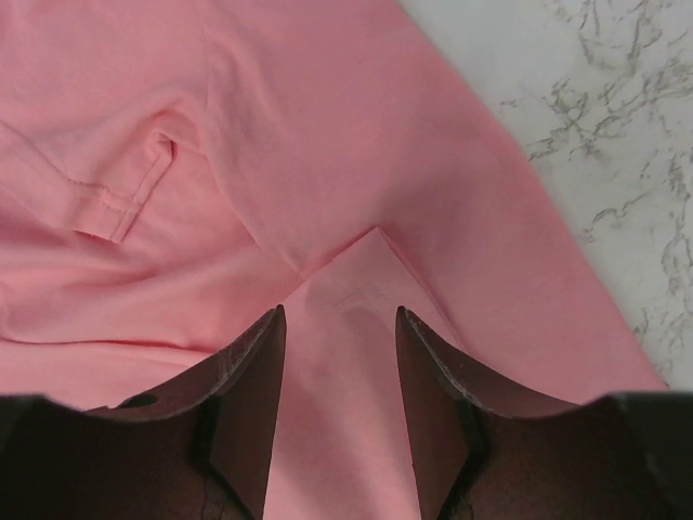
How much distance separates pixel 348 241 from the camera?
0.566ft

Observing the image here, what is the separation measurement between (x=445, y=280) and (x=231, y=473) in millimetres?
115

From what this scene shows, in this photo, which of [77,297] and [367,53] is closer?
[367,53]

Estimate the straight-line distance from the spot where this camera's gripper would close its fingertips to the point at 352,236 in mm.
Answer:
39

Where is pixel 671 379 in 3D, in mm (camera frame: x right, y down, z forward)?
(133, 48, 170)

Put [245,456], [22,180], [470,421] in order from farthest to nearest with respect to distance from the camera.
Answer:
[22,180]
[245,456]
[470,421]

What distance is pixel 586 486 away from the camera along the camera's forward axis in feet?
0.129

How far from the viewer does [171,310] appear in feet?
0.619

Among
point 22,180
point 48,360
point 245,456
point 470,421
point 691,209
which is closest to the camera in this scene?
point 470,421

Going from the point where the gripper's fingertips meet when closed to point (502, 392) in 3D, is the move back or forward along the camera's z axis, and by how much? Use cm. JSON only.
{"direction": "back", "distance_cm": 7.1}

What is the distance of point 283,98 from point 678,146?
0.147m

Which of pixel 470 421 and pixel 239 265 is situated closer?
pixel 470 421

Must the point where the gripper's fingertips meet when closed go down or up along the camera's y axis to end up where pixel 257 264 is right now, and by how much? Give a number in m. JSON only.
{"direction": "up", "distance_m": 0.019}

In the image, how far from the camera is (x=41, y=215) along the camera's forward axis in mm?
174

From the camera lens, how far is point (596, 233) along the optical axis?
0.530 feet

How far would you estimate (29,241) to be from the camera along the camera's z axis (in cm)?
18.8

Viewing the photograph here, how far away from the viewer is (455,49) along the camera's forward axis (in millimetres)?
153

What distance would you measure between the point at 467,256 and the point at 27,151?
0.613 feet

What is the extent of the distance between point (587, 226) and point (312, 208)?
0.351 feet

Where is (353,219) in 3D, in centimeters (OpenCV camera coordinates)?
(0.4, -1.7, 17.1)

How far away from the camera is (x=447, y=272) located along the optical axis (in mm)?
171

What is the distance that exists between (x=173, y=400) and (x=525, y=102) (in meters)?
0.150

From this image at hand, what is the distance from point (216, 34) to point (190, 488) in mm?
158

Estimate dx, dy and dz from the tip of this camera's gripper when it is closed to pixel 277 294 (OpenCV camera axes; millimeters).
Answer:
(-27, -7, 32)

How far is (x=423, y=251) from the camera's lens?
170 millimetres

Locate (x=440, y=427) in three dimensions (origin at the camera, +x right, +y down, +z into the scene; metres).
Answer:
(0.019, 0.033, 0.083)
